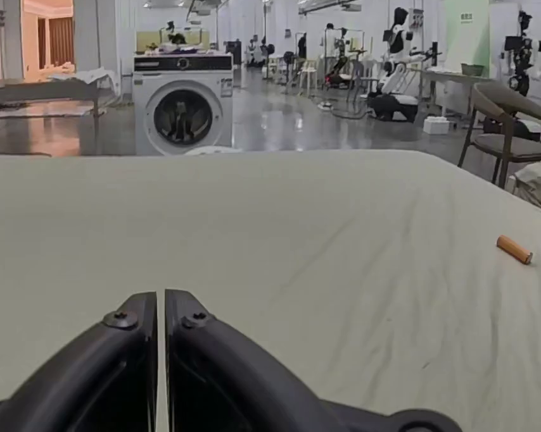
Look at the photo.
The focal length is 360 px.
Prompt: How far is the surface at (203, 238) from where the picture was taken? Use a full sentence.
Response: Looking through the camera, the surface at (203, 238) is about 55.8 cm away.

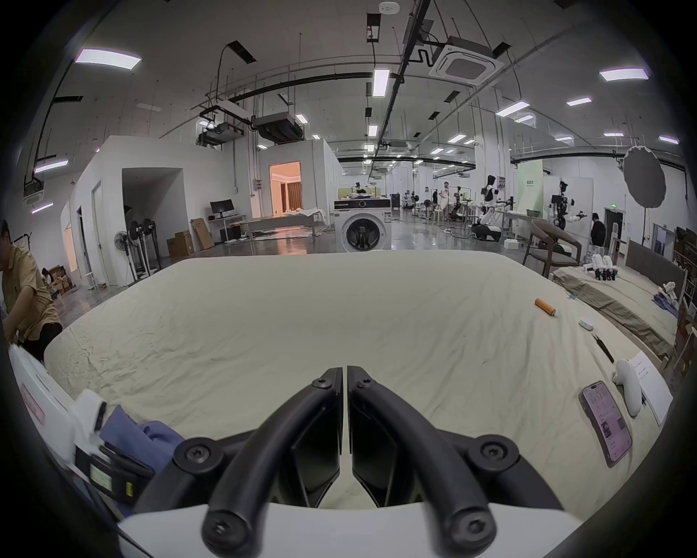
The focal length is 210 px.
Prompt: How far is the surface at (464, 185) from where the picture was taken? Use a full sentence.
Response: Looking through the camera, the surface at (464, 185) is about 680.5 cm away.

